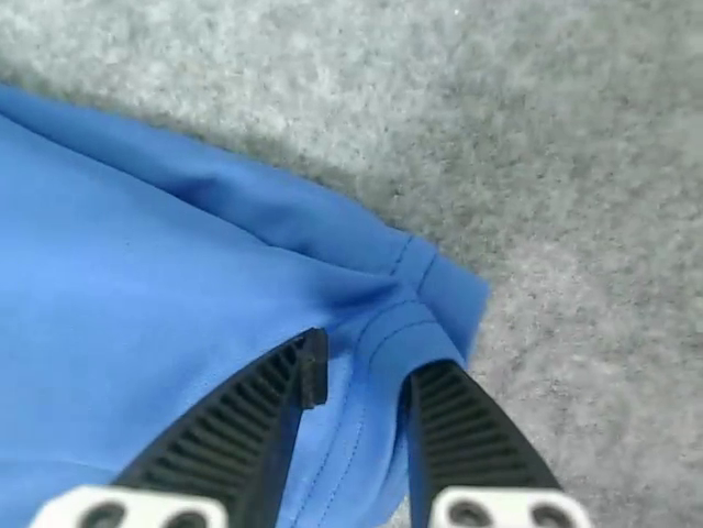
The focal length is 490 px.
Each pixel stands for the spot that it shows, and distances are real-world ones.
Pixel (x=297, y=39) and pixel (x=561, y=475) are 172 millimeters apart.
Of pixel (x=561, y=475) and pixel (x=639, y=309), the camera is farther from pixel (x=561, y=475).
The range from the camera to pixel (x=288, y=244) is 138 millimeters.
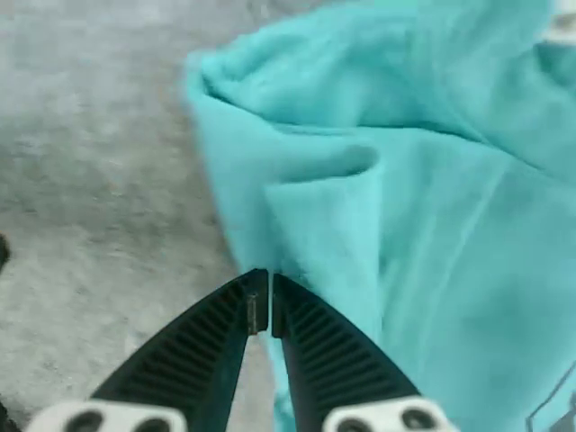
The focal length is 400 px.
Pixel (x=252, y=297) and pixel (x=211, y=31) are 73 millimeters apart.
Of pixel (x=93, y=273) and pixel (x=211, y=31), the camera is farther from pixel (x=93, y=273).
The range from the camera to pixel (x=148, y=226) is 140 millimeters.
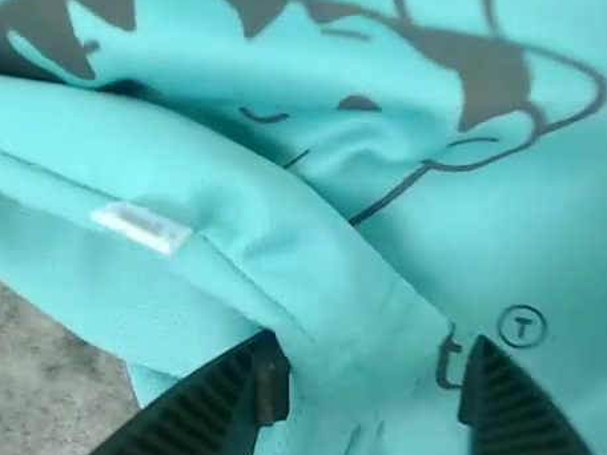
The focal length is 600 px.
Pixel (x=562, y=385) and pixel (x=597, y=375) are 9 millimeters apart.
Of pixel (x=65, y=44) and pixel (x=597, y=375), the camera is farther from pixel (x=597, y=375).
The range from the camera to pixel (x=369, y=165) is 131 millimeters.
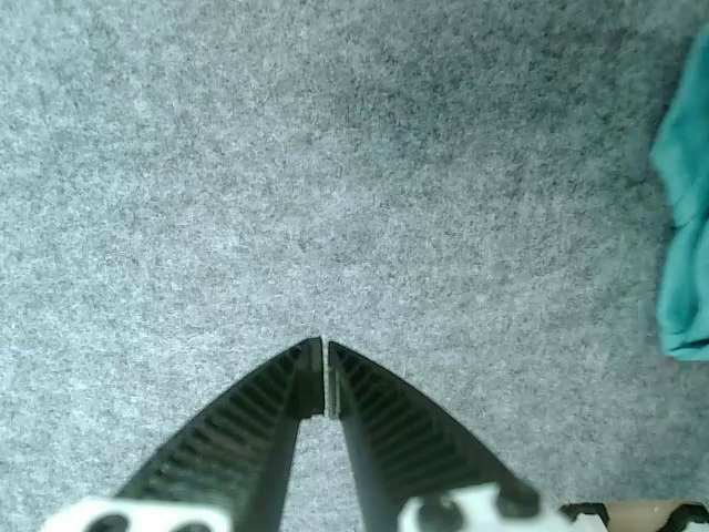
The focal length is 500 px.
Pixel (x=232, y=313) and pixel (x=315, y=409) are 94 millimeters apart.
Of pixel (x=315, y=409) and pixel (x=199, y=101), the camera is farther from pixel (x=199, y=101).
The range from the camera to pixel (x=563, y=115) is 177 millimeters.
